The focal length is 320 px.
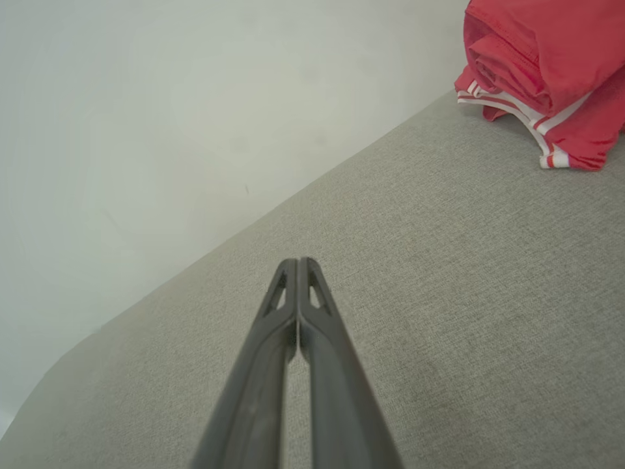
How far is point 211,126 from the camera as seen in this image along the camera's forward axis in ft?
2.00

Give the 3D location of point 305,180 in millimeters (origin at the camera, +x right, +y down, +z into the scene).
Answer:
(-17, -111, 671)

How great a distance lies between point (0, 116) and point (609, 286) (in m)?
0.85

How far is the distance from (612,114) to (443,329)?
17.2 cm

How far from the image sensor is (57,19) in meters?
0.51

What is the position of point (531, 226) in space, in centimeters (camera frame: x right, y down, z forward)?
(13.9, -0.5, 20.3)

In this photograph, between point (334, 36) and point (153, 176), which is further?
point (153, 176)

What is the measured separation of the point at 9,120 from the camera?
56.7 cm

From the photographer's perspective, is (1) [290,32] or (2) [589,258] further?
(1) [290,32]

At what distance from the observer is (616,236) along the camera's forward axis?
0.556 feet

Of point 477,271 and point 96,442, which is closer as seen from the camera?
point 477,271

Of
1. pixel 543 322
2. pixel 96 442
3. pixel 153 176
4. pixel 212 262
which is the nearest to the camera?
pixel 543 322

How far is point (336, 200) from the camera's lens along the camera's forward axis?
0.37m

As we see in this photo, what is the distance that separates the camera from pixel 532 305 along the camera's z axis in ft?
0.55

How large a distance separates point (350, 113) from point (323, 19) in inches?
6.11

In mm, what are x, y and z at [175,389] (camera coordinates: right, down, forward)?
(-125, 140, 277)

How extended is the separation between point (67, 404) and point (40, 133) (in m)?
0.49

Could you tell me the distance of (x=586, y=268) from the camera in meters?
0.17

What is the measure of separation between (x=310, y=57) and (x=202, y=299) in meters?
0.45

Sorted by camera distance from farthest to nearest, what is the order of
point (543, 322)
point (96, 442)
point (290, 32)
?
point (290, 32)
point (96, 442)
point (543, 322)

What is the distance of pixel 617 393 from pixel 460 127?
277 mm

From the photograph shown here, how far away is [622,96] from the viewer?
197mm

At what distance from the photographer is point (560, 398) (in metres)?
0.14
